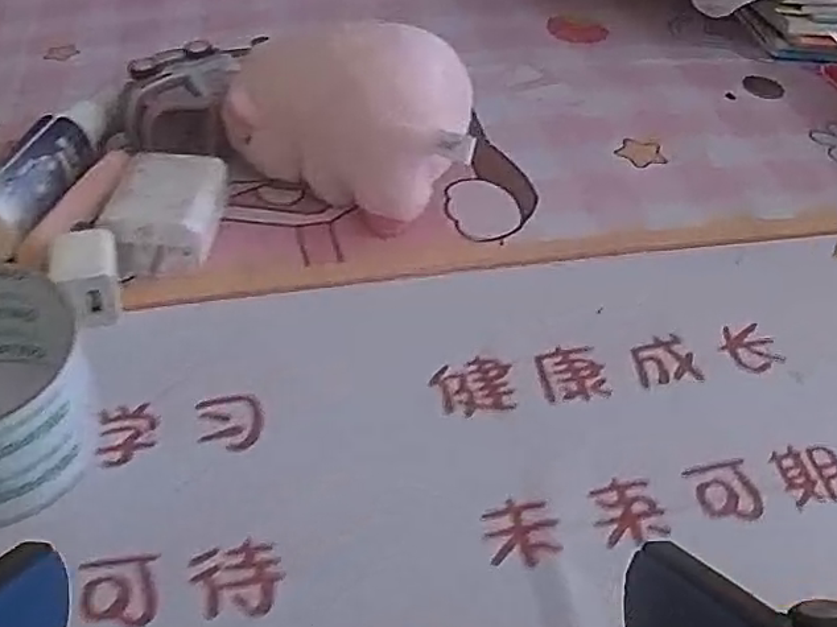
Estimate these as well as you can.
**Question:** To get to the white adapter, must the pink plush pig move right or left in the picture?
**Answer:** left

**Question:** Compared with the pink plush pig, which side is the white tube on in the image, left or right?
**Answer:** left

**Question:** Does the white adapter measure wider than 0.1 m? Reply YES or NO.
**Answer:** NO

